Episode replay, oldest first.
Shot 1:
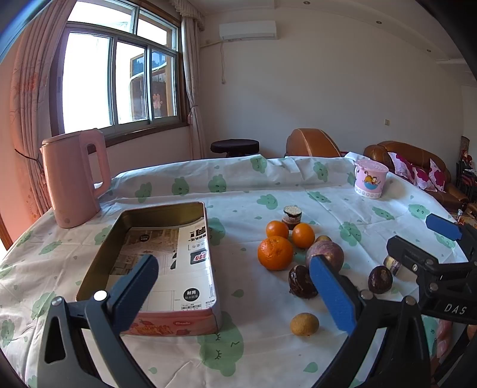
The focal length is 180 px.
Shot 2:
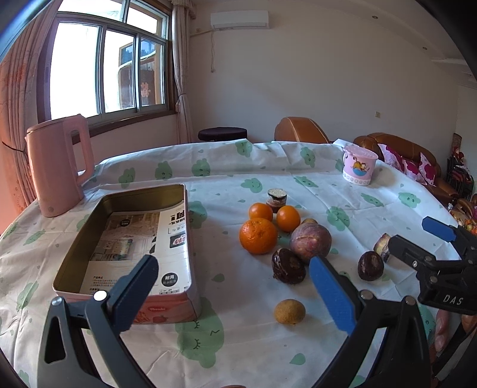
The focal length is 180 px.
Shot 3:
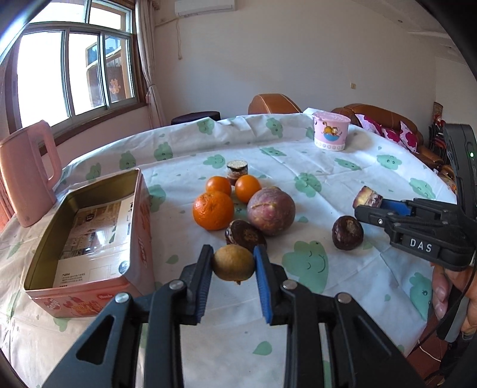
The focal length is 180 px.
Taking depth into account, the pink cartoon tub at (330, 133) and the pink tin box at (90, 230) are 512 millimetres apart.
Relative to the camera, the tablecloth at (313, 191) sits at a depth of 246 millimetres.
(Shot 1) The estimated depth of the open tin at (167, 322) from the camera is 125 millimetres.
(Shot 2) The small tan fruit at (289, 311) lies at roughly 127 millimetres from the camera.
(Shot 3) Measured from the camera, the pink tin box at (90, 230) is 205 millimetres away.
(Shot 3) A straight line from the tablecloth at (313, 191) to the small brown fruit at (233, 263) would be 194 millimetres long.
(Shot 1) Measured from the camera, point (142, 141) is 1432 millimetres away.
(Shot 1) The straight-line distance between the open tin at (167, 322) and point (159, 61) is 2409 millimetres.
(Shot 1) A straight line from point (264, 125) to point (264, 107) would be 266 millimetres long.
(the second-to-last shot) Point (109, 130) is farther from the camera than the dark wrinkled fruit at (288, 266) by 934 millimetres.
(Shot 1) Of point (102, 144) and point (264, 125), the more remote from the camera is point (264, 125).
